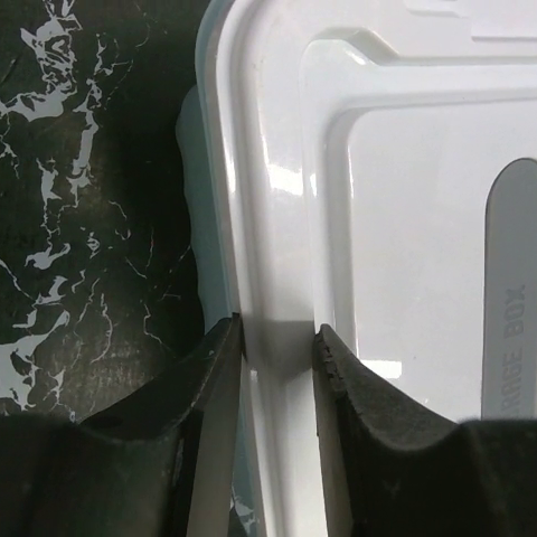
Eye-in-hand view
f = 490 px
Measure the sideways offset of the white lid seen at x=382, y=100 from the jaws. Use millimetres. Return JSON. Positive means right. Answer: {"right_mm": 32}
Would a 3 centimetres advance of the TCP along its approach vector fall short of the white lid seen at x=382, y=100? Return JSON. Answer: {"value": true}
